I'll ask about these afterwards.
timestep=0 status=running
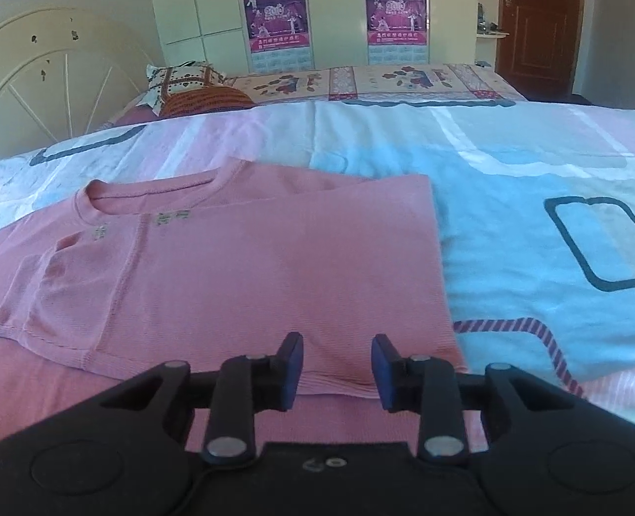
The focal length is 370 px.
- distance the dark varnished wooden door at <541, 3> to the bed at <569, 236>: 301.7 cm
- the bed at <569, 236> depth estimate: 23.6 cm
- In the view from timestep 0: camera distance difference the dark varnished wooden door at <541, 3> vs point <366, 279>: 173.1 cm
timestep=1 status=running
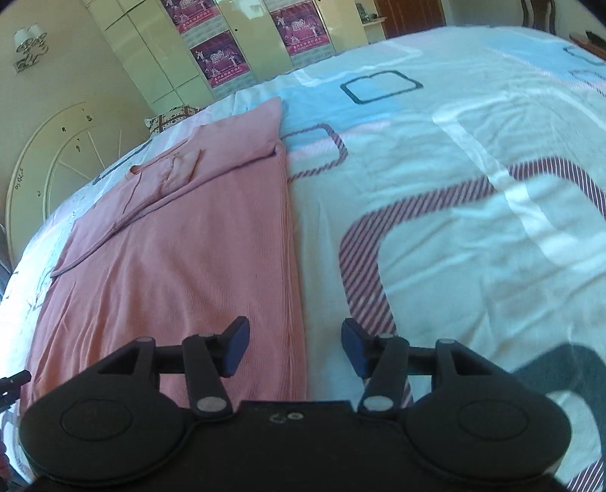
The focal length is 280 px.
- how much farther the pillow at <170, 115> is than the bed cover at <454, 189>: 137.7 cm
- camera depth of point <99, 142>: 132.5 cm
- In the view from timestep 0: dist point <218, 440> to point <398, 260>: 18.5 cm
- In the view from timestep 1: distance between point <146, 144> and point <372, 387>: 78.8 cm
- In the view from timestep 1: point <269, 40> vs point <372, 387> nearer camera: Point <372, 387>
